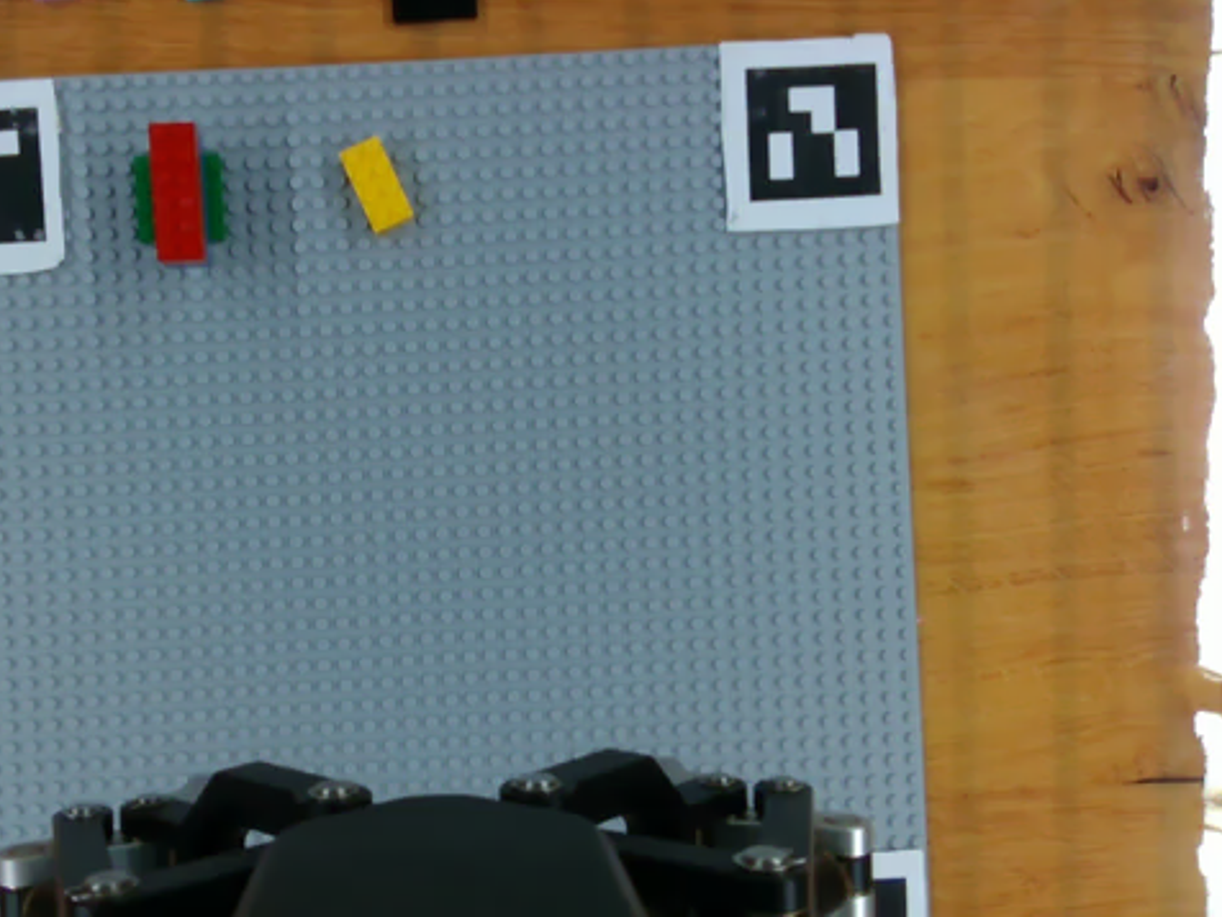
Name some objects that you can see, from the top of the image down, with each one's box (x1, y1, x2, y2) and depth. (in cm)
black and white marker: [721, 36, 899, 231], 44.0 cm
red lego brick: [149, 123, 208, 265], 40.9 cm
yellow lego brick: [341, 136, 413, 234], 42.8 cm
green lego brick: [203, 152, 228, 244], 43.8 cm

